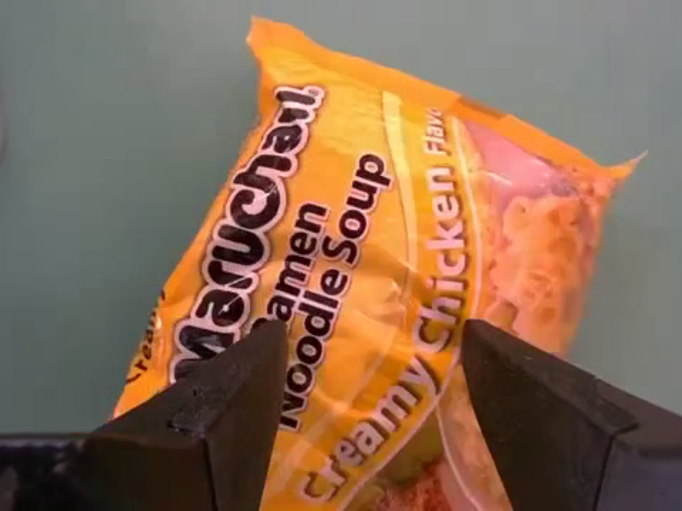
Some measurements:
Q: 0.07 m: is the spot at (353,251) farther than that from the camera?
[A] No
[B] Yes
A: B
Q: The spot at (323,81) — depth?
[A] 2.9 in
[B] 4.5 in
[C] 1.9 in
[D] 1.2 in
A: B
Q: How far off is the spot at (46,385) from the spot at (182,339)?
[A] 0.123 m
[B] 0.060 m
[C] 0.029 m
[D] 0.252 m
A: B
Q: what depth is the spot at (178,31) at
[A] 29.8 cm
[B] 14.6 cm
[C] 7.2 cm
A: B
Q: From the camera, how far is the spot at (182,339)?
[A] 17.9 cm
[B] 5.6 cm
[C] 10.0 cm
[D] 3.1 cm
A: C
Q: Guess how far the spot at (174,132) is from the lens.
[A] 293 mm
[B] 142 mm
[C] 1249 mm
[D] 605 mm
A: B
